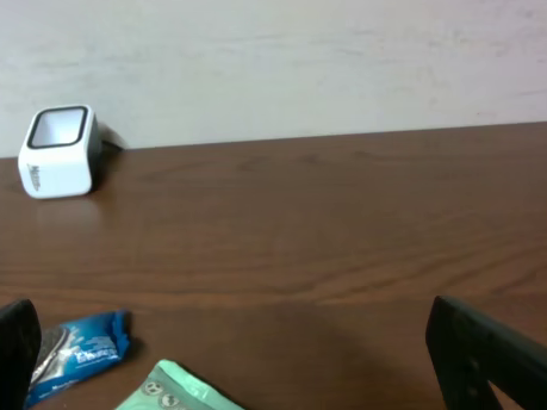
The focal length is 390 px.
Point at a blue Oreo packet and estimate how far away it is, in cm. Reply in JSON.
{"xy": [84, 345], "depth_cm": 26.6}
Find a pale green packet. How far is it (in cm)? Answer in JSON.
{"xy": [174, 391], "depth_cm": 24.5}
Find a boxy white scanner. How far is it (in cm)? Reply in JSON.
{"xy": [60, 153], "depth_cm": 48.2}
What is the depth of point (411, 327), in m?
0.293
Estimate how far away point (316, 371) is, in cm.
26.8
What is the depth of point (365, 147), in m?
0.573
